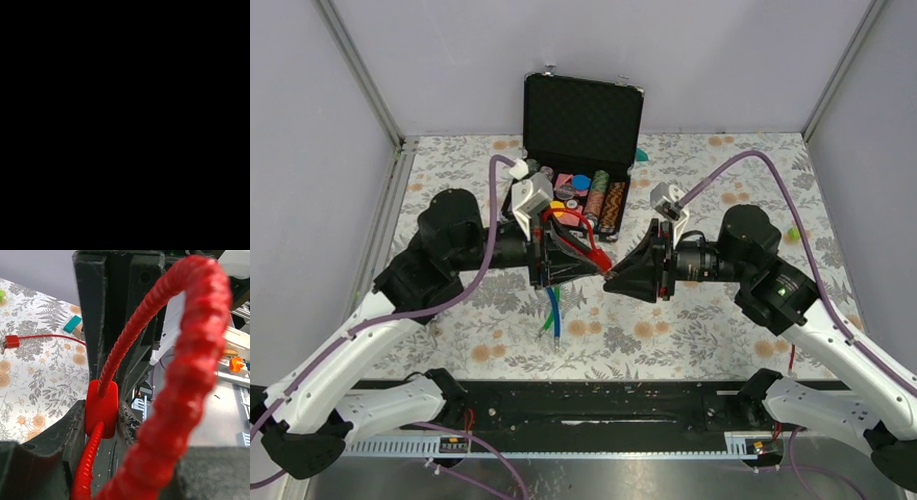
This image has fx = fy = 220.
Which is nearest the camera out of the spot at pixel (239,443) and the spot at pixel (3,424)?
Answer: Pretty sure it's the spot at pixel (3,424).
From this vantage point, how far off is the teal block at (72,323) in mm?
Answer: The teal block at (72,323) sits about 700 mm away.
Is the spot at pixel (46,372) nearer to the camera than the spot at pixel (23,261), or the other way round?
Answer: Pretty sure it's the spot at pixel (46,372).
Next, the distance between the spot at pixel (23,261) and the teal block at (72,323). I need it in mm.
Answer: roughly 261 mm
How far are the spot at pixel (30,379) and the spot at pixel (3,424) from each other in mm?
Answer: My estimate is 130 mm.
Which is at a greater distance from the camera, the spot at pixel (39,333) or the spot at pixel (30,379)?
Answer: The more distant is the spot at pixel (39,333).
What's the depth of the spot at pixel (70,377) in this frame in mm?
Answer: About 600 mm from the camera.
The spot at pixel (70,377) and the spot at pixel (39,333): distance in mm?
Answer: Around 169 mm, point to point.
